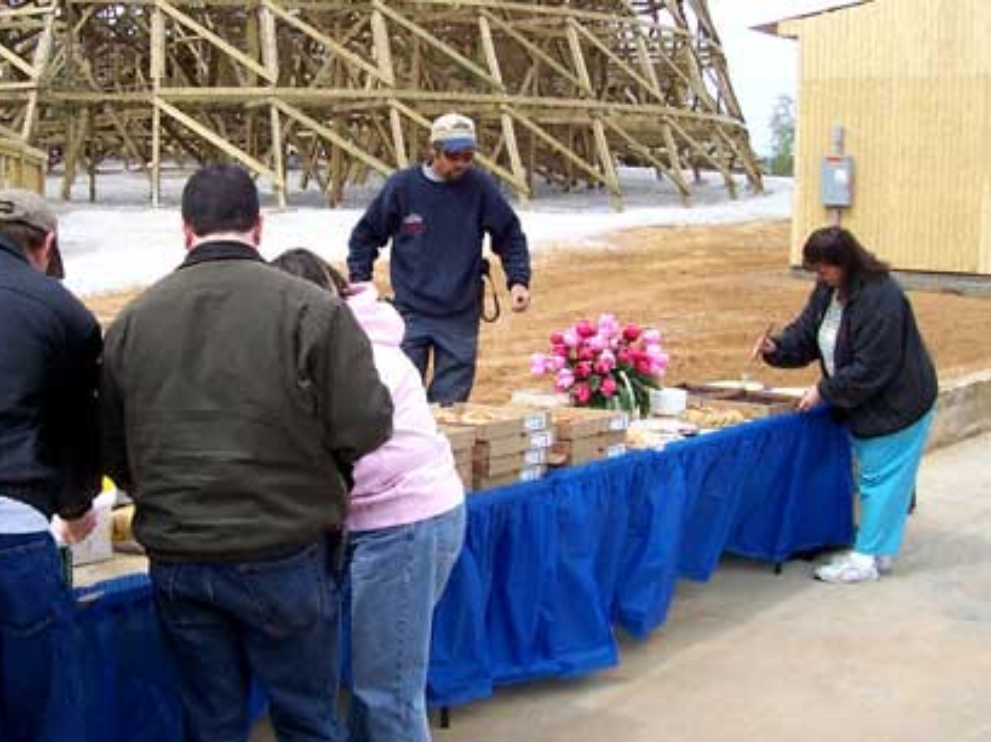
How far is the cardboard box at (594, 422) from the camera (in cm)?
630.5
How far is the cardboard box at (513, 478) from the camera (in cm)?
585.5
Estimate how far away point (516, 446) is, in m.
5.816
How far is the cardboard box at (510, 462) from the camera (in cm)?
581.1
